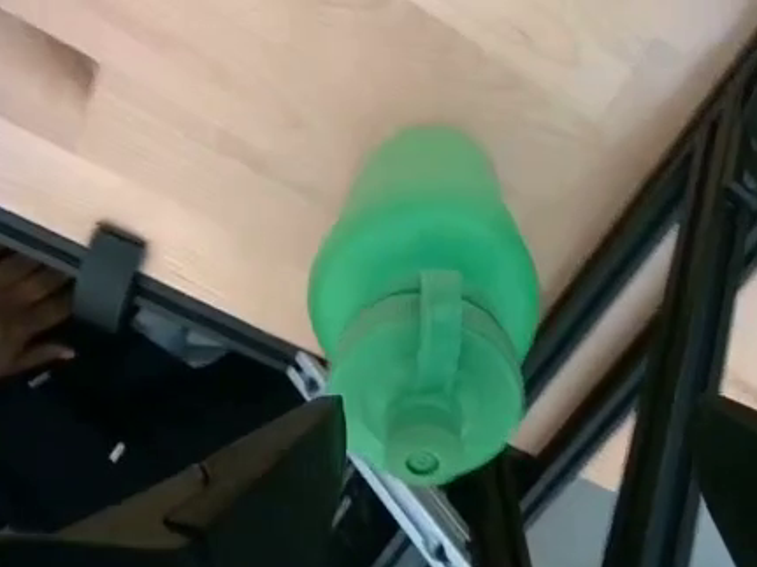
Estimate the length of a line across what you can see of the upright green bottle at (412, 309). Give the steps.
Real size ≈ 7.0 cm
Endpoints: (315, 333), (537, 280)
Size in the image = √((537 - 315)² + (333 - 280)²) = 228 px
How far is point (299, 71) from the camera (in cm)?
26.2
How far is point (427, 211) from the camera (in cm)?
16.2
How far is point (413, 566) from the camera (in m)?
0.379
